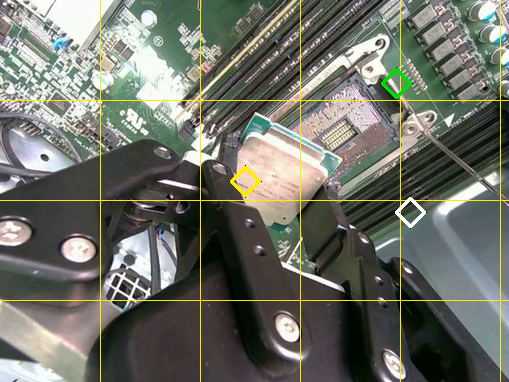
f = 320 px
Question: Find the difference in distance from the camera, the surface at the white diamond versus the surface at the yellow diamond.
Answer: 7.7cm.

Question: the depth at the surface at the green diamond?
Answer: 17.9cm.

